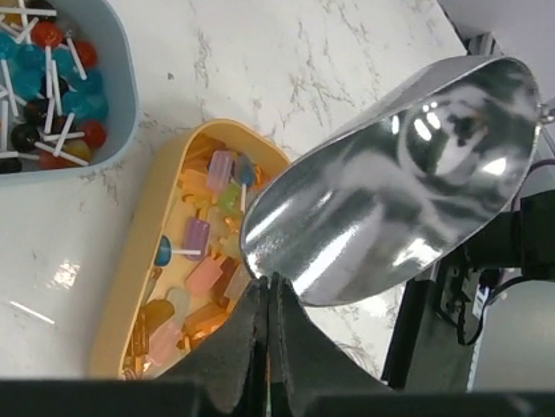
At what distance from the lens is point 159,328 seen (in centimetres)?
30.4

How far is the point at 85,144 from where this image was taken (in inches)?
11.27

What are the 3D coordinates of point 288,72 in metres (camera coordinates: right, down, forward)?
(0.009, -0.111, 0.430)

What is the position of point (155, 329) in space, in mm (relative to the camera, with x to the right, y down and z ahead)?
(-71, 71, 302)

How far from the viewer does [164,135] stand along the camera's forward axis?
1.118 ft

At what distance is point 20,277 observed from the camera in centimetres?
27.0

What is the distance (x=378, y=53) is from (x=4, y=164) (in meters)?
0.383

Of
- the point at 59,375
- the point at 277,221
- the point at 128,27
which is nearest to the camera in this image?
the point at 277,221

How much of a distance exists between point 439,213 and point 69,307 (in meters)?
0.211

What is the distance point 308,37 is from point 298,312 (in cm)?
37.9

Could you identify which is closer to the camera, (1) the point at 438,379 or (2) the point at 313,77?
(2) the point at 313,77

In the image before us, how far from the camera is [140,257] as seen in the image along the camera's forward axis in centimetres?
28.5

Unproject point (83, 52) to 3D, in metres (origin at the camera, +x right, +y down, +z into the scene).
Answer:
(-0.108, -0.086, 0.289)

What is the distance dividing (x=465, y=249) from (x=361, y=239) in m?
0.450

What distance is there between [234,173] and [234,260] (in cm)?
5.8

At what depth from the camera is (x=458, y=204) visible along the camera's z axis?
0.558ft

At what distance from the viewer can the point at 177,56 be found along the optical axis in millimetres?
354

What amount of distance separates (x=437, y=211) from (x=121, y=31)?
0.196 meters

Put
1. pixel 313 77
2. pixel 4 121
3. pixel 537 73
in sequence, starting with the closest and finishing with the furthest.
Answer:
pixel 4 121
pixel 313 77
pixel 537 73

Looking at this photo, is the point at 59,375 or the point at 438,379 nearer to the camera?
the point at 59,375

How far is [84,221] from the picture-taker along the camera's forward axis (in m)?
0.297

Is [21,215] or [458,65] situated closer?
[458,65]

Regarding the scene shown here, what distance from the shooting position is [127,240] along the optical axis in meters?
0.303
